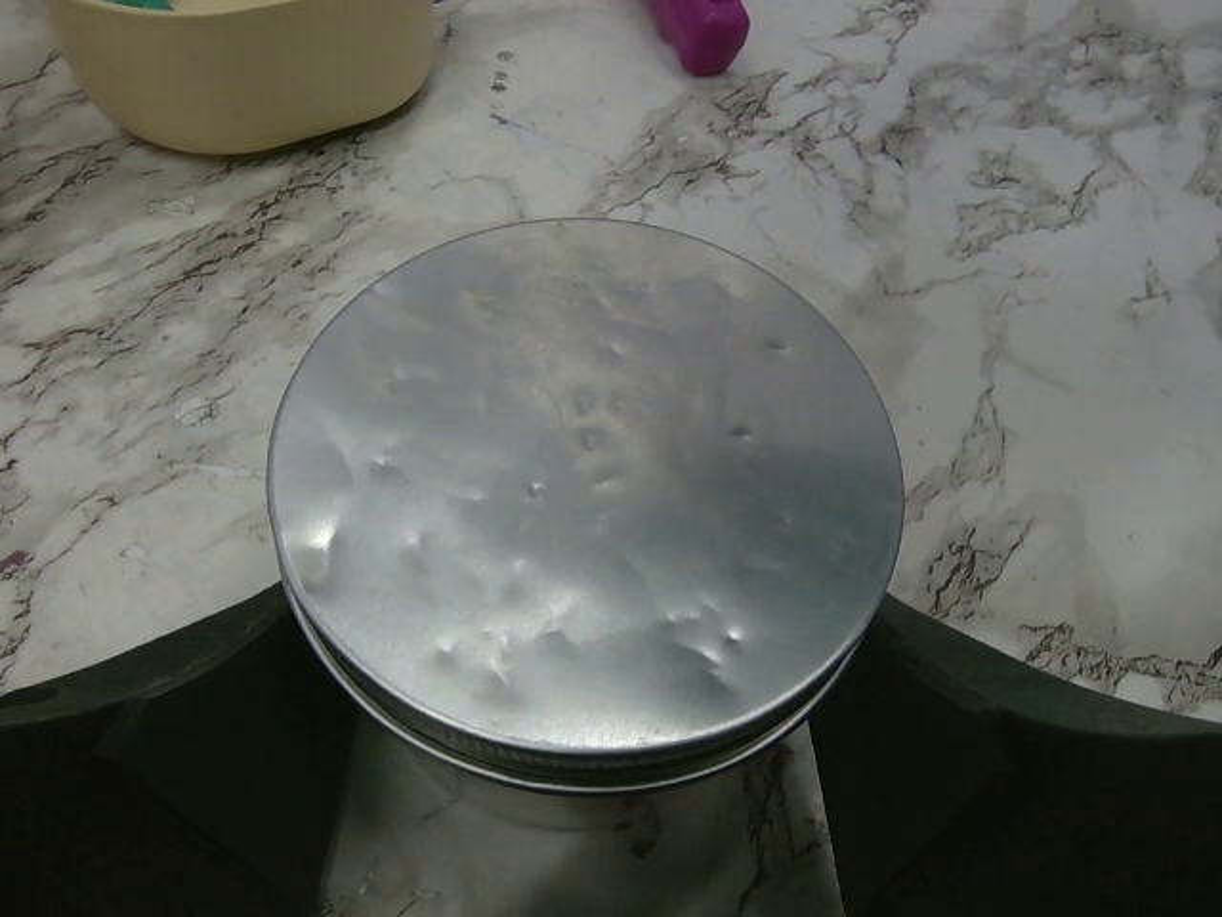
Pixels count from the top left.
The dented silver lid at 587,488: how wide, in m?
0.077 meters
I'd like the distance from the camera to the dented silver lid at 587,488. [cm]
9.3 centimeters
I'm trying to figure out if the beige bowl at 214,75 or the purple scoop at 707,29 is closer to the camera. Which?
The beige bowl
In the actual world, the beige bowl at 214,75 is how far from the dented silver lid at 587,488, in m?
0.165 meters
